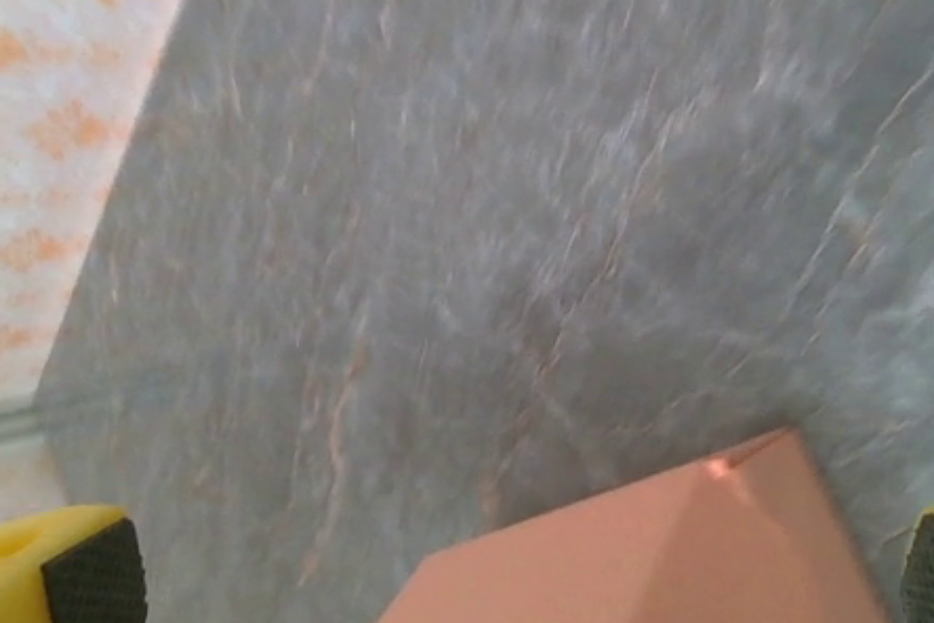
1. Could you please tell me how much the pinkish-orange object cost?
Sorry, the photo can't tell me that.
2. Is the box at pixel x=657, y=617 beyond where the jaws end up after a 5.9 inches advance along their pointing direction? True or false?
False
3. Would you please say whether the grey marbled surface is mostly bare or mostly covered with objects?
Mostly bare.
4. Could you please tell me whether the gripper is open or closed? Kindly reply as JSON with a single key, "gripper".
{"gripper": "open"}
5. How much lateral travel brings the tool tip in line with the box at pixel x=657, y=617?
Right by 1.2 inches
